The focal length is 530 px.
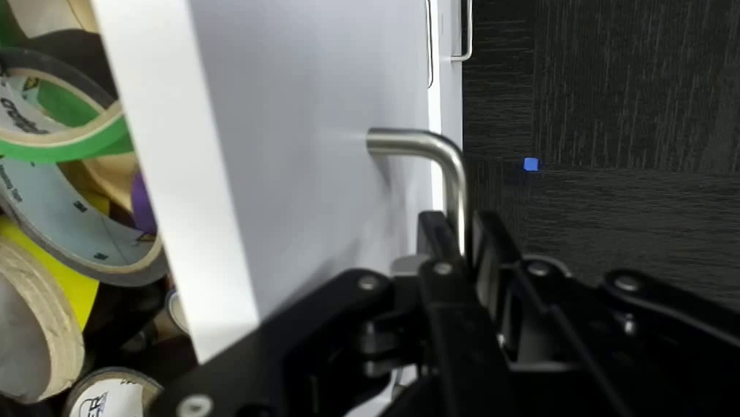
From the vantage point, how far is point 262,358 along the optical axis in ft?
0.313

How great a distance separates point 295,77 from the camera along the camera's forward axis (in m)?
0.119

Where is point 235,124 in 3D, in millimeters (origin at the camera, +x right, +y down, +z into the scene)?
(-25, -15, 98)

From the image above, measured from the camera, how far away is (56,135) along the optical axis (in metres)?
0.149

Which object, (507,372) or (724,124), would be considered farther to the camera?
(724,124)

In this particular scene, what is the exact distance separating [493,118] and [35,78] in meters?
0.833

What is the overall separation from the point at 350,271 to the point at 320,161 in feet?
0.098

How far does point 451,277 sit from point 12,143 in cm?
12.6

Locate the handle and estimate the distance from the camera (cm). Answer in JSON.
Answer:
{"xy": [408, 142], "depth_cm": 15.4}

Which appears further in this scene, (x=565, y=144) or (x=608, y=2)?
(x=565, y=144)

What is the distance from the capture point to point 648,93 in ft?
2.726

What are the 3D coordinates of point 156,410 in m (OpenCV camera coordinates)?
(-0.033, 0.031, 0.082)

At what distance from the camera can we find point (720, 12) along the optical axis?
2.473 feet

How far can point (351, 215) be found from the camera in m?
0.154

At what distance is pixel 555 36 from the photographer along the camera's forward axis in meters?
0.838

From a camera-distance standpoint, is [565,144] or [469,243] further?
[565,144]

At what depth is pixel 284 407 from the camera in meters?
0.086

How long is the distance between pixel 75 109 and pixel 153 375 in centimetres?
13.0
